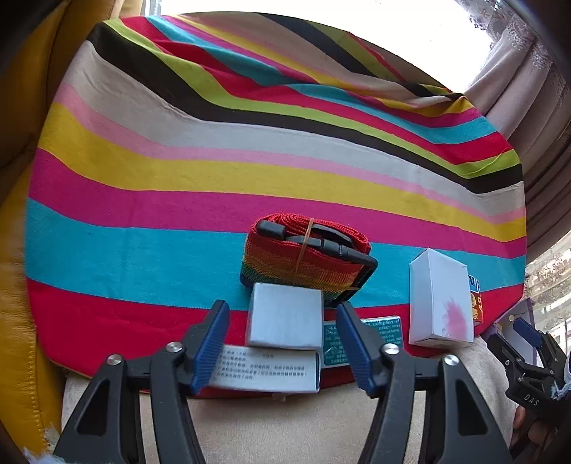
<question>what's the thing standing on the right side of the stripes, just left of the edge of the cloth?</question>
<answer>a white box</answer>
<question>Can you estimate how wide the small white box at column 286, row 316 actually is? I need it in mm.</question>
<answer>40</answer>
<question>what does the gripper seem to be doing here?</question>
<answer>picking up a small white box</answer>
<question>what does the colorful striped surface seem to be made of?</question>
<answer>it looks like woven fabric.</answer>
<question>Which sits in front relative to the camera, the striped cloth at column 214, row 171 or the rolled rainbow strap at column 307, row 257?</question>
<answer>rolled rainbow strap</answer>
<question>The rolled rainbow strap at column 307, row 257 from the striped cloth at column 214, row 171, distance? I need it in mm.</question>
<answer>138</answer>
